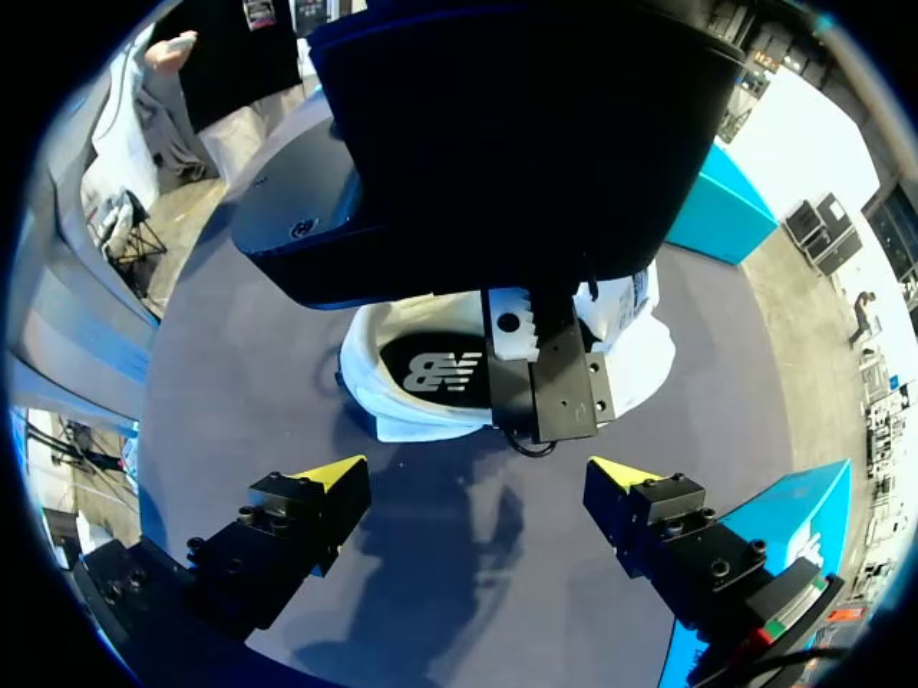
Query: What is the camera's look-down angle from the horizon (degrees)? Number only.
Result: 66
